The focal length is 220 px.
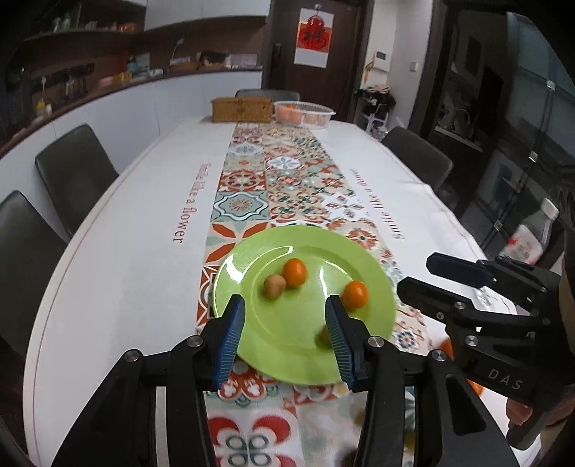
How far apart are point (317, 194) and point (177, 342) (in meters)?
0.359

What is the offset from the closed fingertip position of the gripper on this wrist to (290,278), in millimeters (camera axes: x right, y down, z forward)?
(6, 5, 120)

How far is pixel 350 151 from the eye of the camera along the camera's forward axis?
65.8 cm

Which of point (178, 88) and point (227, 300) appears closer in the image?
point (227, 300)

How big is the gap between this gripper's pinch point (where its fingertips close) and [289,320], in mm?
114

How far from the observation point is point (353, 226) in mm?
370

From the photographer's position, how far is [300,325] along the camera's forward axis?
0.229 m

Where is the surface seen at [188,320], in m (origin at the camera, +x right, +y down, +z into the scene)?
(-0.109, 0.086, 0.223)

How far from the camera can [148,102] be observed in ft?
3.856

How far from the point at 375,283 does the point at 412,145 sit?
65.3cm

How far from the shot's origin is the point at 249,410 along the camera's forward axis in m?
0.163

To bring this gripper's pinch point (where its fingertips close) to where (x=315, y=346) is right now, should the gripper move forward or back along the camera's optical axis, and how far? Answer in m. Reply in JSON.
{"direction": "forward", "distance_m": 0.082}

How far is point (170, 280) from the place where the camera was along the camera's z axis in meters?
0.256

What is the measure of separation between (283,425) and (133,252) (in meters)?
0.302

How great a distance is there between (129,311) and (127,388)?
0.720 ft

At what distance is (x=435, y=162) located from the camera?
547 mm

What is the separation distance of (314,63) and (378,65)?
64.3 centimetres

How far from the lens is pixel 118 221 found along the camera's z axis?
32.2cm

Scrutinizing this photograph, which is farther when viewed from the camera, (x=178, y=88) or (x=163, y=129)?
(x=163, y=129)

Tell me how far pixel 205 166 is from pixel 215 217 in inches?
8.21

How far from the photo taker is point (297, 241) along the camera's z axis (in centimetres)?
30.7

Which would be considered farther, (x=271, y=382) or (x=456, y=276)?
(x=271, y=382)

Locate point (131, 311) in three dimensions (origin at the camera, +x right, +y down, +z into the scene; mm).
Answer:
(-189, 83, 215)

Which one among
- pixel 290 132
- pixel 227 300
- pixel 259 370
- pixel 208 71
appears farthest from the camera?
pixel 208 71

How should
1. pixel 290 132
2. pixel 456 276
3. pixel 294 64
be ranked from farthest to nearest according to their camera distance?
pixel 294 64 → pixel 290 132 → pixel 456 276

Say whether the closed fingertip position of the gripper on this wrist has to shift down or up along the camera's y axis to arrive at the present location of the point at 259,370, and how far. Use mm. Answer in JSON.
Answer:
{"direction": "down", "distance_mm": 80}

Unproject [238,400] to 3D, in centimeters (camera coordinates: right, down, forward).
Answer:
(-4.4, 14.9, 16.8)
